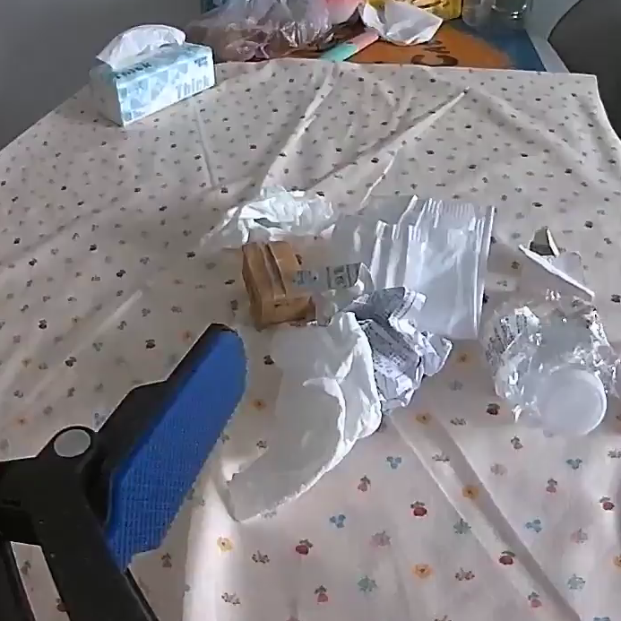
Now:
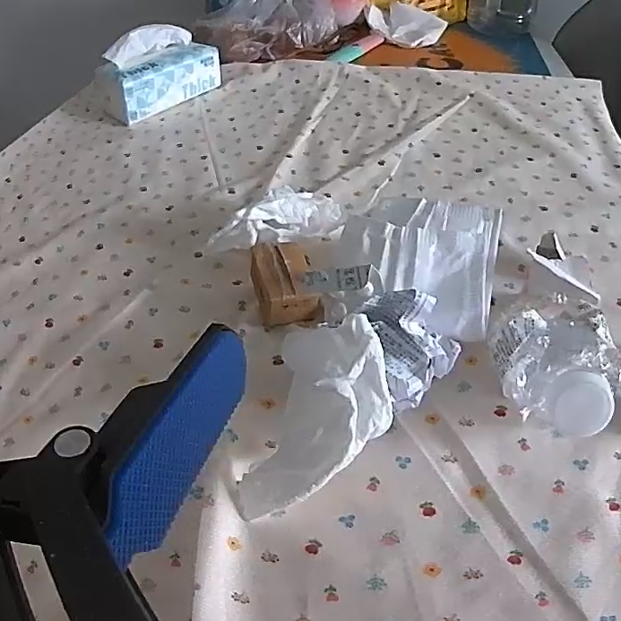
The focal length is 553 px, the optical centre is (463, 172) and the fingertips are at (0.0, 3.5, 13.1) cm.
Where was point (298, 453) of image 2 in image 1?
[288, 453]
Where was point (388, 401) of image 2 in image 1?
[376, 401]
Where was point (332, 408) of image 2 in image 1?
[320, 407]
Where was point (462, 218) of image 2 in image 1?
[454, 215]
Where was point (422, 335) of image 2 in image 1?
[412, 333]
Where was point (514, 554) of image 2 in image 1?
[506, 554]
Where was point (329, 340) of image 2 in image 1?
[317, 339]
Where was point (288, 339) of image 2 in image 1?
[278, 338]
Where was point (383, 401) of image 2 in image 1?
[372, 400]
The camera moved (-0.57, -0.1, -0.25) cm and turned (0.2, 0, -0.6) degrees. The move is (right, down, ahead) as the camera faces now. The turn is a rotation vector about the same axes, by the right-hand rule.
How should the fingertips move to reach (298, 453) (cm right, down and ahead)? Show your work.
Same point in image 1: (288, 453)
Lens distortion: too large to triangulate
Depth ≈ 21.5 cm
Right of the camera ≈ -7.4 cm
Down from the camera ≈ 12.5 cm
Offset = (right, down, depth) - fingertips = (-7.4, 12.5, 21.5) - (0.0, 3.5, 13.1) = (-7.4, 9.0, 8.4) cm
If I closed now, would that point be between the fingertips? no
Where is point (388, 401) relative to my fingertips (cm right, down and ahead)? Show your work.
Same point in image 1: (376, 401)
Lens distortion: large, but it has little effect on this depth
With the camera's turn undone = (376, 401) rotated by (-0.2, 0, 0.6) degrees = (373, 402)
Parallax in x = 373 - 388 = -15 px
Pixels from centre = 373 - 463 = -90 px
Depth = (focal length × move right - pixels from centre × move ahead) / parallax = (553 × (-0.57) - (-90) × (-0.25)) / (-15) = (-315.21 - 22.5) / (-15) = -337.71 / (-15) = 22.5 cm
Right of the camera ≈ -3.3 cm
Down from the camera ≈ 10.0 cm
Offset = (right, down, depth) - fingertips = (-3.3, 10.0, 22.5) - (0.0, 3.5, 13.1) = (-3.3, 6.5, 9.4) cm
If I closed now, would that point be between the fingertips? no
